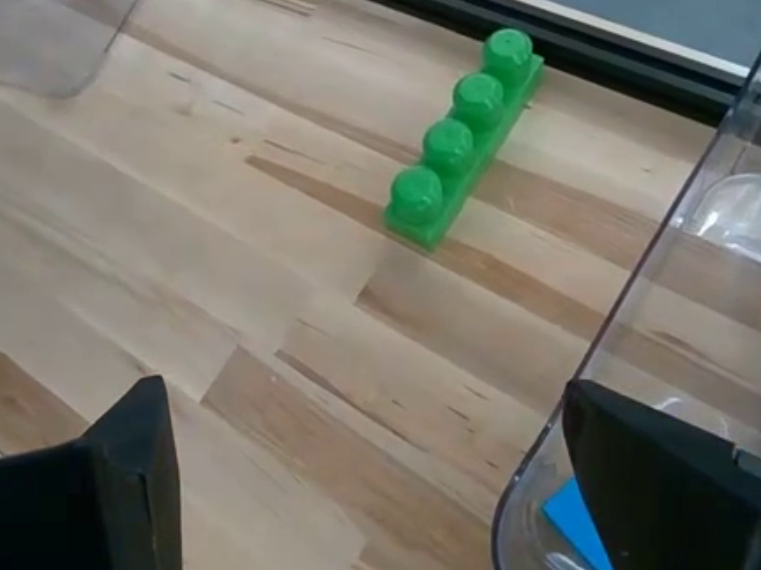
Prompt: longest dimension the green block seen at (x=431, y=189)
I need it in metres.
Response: about 0.12 m

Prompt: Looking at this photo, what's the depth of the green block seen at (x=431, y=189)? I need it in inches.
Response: about 11 in

